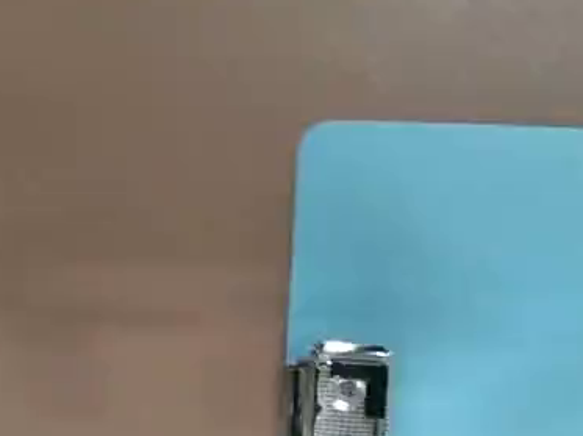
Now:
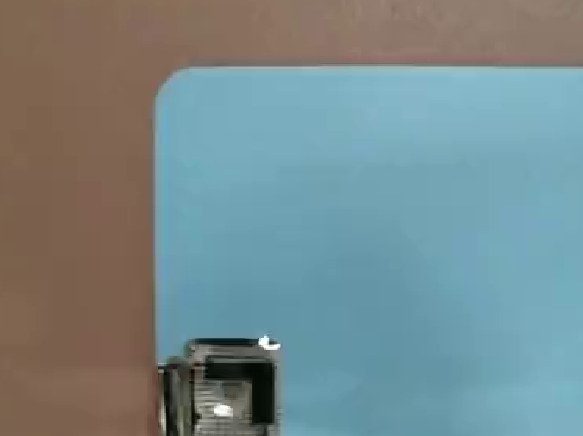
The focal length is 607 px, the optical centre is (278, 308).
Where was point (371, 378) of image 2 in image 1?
[439, 370]
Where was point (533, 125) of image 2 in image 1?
[578, 174]
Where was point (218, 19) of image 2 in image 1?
[331, 84]
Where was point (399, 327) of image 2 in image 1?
[463, 330]
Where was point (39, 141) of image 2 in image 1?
[187, 173]
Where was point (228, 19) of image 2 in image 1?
[339, 85]
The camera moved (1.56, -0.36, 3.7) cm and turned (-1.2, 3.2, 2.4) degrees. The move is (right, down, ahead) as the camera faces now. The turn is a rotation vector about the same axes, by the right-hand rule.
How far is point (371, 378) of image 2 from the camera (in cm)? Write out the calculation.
Same point in image 1: (439, 370)
Lens distortion: small
Corrected for the turn = (439, 370) rotated by (1.2, -3.2, -2.4) degrees = (405, 350)
Disparity in x = 405 - 371 = 34 px
Pixels from centre = 405 - 278 = 127 px
Depth = (focal length * move right - pixels from centre * move ahead) / disparity = (607 * 1.56 - 127 * 3.7) / 34 = (946.92 - 469.9) / 34 = 477.02 / 34 = 14.0 cm
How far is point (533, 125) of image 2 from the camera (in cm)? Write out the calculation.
Same point in image 1: (578, 174)
Lens distortion: small
Corrected for the turn = (578, 174) rotated by (1.2, -3.2, -2.4) degrees = (532, 153)
Disparity in y = 153 - 125 = 28 px
Pixels from centre = 153 - 308 = -155 px
Depth = (focal length * move down - pixels from centre * move ahead) / disparity = (607 * (-0.36) - (-155) * 3.7) / 28 = (-218.52 - (-573.5)) / 28 = 354.98 / 28 = 12.7 cm
